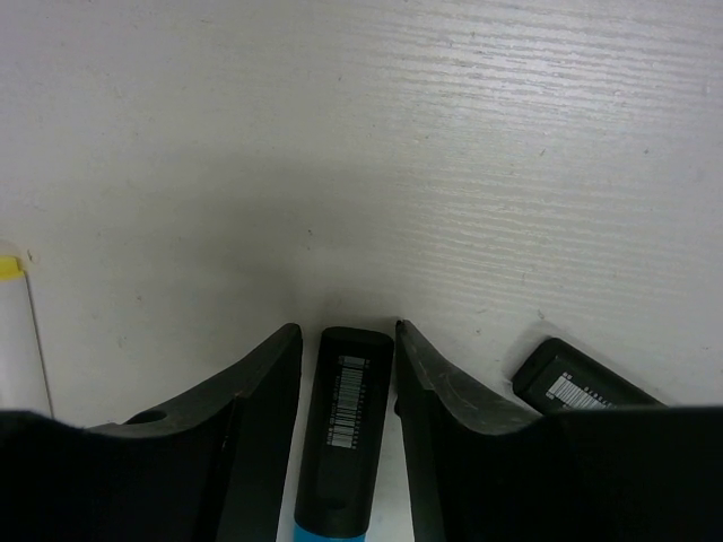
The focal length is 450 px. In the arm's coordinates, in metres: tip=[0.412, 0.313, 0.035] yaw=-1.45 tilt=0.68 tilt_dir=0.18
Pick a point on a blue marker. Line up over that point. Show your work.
Blue marker: pixel (347, 409)
Where the gripper would land: (348, 331)
Error right in the image ≈ 0.000 m
Error up in the image ≈ -0.023 m
Image right, in the arm's axes = (cos(yaw), sin(yaw)) = (cos(-1.45), sin(-1.45)) = (0.121, -0.993)
Image up, in the arm's axes = (-sin(yaw), cos(yaw)) = (0.993, 0.121)
Move = error right × image right + error up × image up = 0.000 × (0.121, -0.993) + (-0.023) × (0.993, 0.121) = (-0.023, -0.003) m
Target = tip + move = (0.412, 0.313) + (-0.023, -0.003) = (0.389, 0.310) m
Length of the move = √((-0.023)² + (-0.003)²) = 0.023 m
Lined up before moving (within 0.02 m)? 0.023 ≥ 0.02, so no
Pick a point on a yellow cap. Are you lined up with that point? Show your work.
Yellow cap: pixel (11, 270)
Where the gripper would land: (348, 331)
Error right in the image ≈ -0.112 m
Error up in the image ≈ 0.022 m
Image right, in the arm's axes = (cos(yaw), sin(yaw)) = (cos(-1.45), sin(-1.45)) = (0.121, -0.993)
Image up, in the arm's axes = (-sin(yaw), cos(yaw)) = (0.993, 0.121)
Move = error right × image right + error up × image up = -0.112 × (0.121, -0.993) + 0.022 × (0.993, 0.121) = (0.008, 0.114) m
Target = tip + move = (0.412, 0.313) + (0.008, 0.114) = (0.420, 0.427) m
Length of the move = √(0.008² + 0.114²) = 0.114 m
Lined up (within 0.02 m)? 0.114 ≥ 0.02, so no
